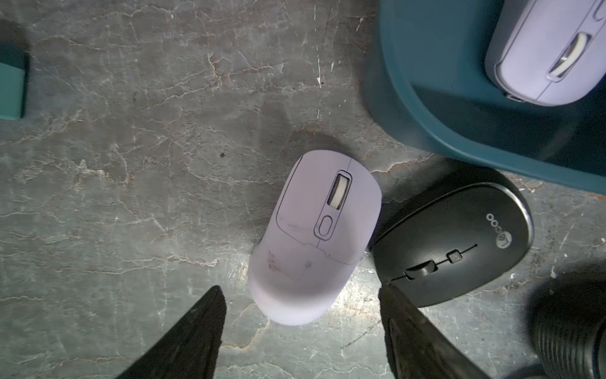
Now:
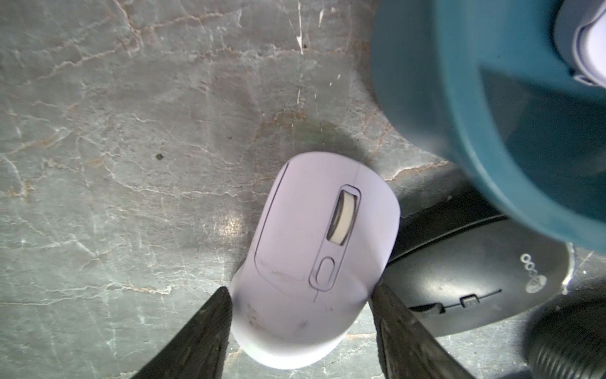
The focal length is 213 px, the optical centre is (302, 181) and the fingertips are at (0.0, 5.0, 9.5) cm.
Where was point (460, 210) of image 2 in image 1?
[440, 189]
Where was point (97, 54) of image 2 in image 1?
[193, 90]
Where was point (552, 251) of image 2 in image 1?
[510, 212]
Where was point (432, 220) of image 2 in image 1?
[420, 200]
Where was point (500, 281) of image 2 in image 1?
[474, 237]
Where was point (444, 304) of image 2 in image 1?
[435, 261]
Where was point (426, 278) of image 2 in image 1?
[417, 240]
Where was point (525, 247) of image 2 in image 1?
[489, 209]
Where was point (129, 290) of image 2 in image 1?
[185, 262]
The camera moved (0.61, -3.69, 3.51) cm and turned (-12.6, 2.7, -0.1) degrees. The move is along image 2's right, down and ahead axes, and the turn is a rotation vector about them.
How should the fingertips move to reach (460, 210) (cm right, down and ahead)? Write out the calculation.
In image 1: (440, 189)
Lens distortion: small
Without the rotation = (440, 189) rotated by (12.6, -2.7, 0.1) degrees = (428, 142)
Parallax in y = 142 − 210 = -68 px
Pixels from centre = 142 − 181 = -39 px
Depth = (focal length × move down − pixels from centre × move ahead) ÷ parallax = (213 × (-3.69) − (-39) × 3.51) ÷ (-68) = (-785.97 − (-136.89)) ÷ (-68) = -649.08 ÷ (-68) = 9.5 cm
Right of the camera = (x − centre x) × depth ÷ focal length = (460 − 302) × 9.5 ÷ 213 = 7.0 cm
Down from the camera = (y − centre y) × depth ÷ focal length = (210 − 181) × 9.5 ÷ 213 = 1.3 cm
From the fingertips = (right, down, depth) − fingertips = (7.0, 1.3, 9.5) − (0.0, 5.0, 9.5) = (7.0, -3.7, 0.0) cm
Between the fingers? no
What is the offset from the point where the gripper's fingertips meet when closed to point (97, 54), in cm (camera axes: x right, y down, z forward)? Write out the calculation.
In image 1: (193, 90)
Lens distortion: small
Without the rotation = (193, 90) rotated by (12.6, -2.7, 0.1) degrees = (164, 24)
Parallax in x = 164 − 97 = 67 px
Pixels from centre = 164 − 302 = -138 px
Depth = (focal length × move right − pixels from centre × move ahead) ÷ parallax = (213 × 0.61 − (-138) × 3.51) ÷ 67 = (129.93 − (-484.38)) ÷ 67 = 614.31 ÷ 67 = 9.2 cm
Right of the camera ≈ -8.9 cm
Down from the camera ≈ -5.2 cm
From the fingertips = (right, down, depth) − fingertips = (-8.9, -5.2, 9.2) − (0.0, 5.0, 9.5) = (-8.9, -10.2, -0.3) cm
Between the fingers? no
